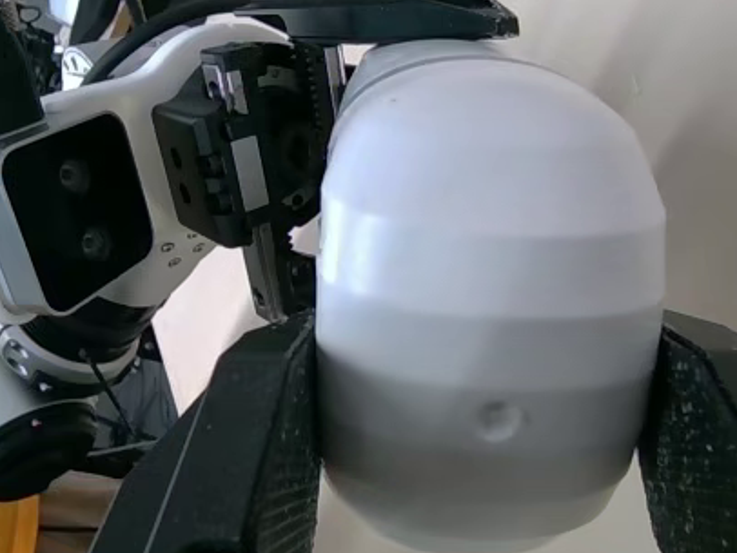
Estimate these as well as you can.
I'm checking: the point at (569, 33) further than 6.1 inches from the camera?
Yep.
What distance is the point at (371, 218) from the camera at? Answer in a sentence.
The point at (371, 218) appears at a camera distance of 3.1 inches.
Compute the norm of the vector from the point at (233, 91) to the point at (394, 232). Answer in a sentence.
Measured point to point, the point at (233, 91) and the point at (394, 232) are 4.3 inches apart.
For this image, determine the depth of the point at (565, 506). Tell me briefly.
The point at (565, 506) sits 3.2 inches from the camera.
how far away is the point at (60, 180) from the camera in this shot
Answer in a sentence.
From the viewpoint of this photo, the point at (60, 180) is 6.6 inches away.
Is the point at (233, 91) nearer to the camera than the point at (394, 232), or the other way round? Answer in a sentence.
Comparing how far the point at (394, 232) and the point at (233, 91) are from the camera, the nearer is the point at (394, 232).
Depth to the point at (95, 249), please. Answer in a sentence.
The distance between the lens and the point at (95, 249) is 7.1 inches.
